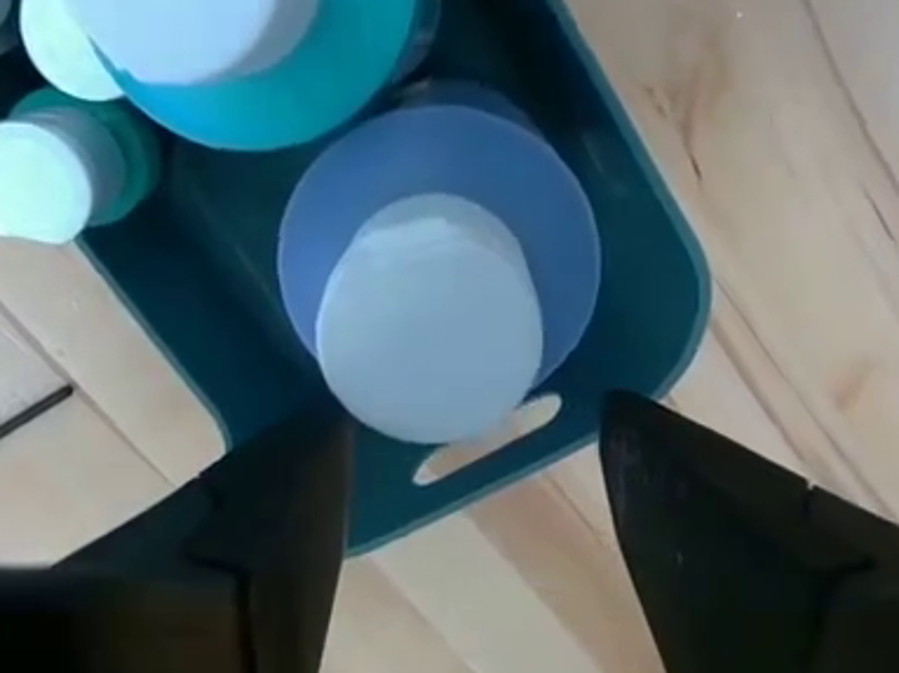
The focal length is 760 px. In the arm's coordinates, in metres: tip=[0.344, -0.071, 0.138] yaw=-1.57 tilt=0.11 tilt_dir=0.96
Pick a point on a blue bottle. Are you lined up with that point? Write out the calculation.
Blue bottle: pixel (433, 308)
Going straight down, the gripper lands at: (487, 212)
Offset right in the image ≈ -0.007 m
Offset up in the image ≈ 0.022 m, after correcting for the viewing angle (in raw pixels, the point is below the landing spot)
Image right, in the arm's axes = (cos(yaw), sin(yaw)) = (cos(-1.57), sin(-1.57)) = (0.001, -1.000)
Image up, in the arm's axes = (-sin(yaw), cos(yaw)) = (1.000, 0.001)
Move = offset right * image right + offset up * image up = -0.007 * (0.001, -1.000) + 0.022 * (1.000, 0.001) = (0.022, 0.007) m
Goal = tip + move = (0.344, -0.071) + (0.022, 0.007) = (0.366, -0.064) m
Length of the move = sqrt(0.022^2 + 0.007^2) = 0.023 m
Lined up (within 0.02 m)? 0.023 >= 0.02, so no
